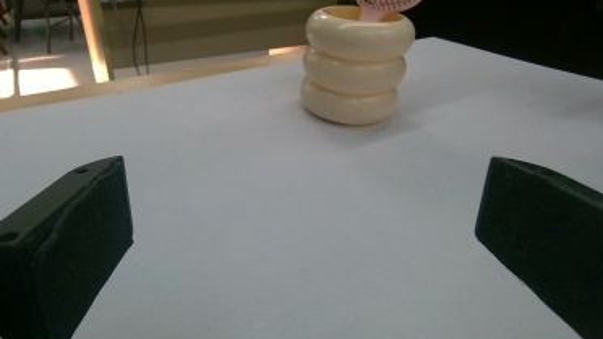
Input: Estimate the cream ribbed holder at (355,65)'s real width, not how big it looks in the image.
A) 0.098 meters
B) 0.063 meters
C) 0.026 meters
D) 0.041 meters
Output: A
